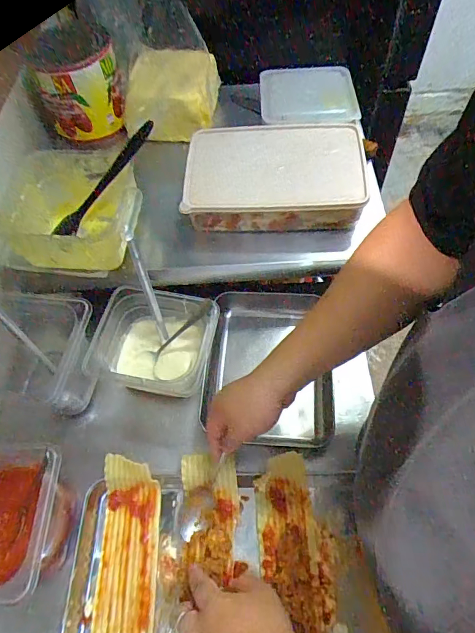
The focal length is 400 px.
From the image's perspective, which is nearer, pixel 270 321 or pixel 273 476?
pixel 273 476

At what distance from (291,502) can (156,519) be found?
0.614 feet

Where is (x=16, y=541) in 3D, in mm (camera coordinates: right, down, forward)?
(-283, 289, 519)

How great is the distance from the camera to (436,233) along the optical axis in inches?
14.24

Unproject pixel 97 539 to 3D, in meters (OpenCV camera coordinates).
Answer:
(-0.189, 0.301, 0.547)

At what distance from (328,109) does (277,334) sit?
1.446 feet

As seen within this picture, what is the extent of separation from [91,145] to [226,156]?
272mm

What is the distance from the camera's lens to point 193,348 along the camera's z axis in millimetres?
660

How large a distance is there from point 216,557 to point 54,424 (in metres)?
0.30

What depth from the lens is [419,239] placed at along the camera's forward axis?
409 millimetres

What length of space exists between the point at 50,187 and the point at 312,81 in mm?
552

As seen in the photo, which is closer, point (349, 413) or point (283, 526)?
point (283, 526)

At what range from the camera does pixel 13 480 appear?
1.800ft

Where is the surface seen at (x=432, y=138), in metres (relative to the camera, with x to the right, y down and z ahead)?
(0.917, -0.839, 1.906)

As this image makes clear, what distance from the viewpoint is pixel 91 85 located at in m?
0.68

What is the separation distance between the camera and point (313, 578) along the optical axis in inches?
20.23

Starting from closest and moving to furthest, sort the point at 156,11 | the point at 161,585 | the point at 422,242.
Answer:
the point at 422,242, the point at 161,585, the point at 156,11

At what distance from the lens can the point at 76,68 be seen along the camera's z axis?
643mm

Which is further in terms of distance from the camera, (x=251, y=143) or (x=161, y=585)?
(x=251, y=143)

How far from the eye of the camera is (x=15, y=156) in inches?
24.12

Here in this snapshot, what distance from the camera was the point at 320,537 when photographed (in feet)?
1.77

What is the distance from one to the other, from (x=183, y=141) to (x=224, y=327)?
0.37m

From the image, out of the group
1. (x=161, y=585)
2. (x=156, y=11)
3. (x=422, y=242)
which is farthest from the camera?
(x=156, y=11)
